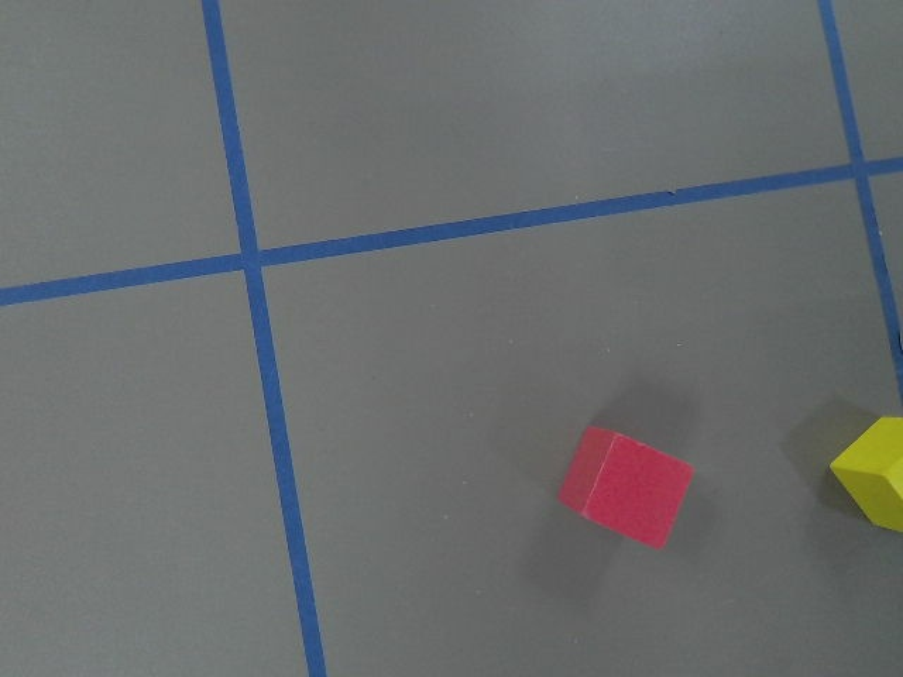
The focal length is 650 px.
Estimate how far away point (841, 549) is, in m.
0.422
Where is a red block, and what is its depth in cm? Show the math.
Location: (625, 485)
Edges: (572, 463), (677, 508)
Size in the image = sqrt((677 - 572)^2 + (508 - 463)^2) = 114 px
Physical size: about 6.4 cm
Depth = focal length * physical size / size in the image = 650 * 6.4 / 114 = 36.5 cm
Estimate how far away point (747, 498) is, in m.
0.417
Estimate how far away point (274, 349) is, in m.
0.390
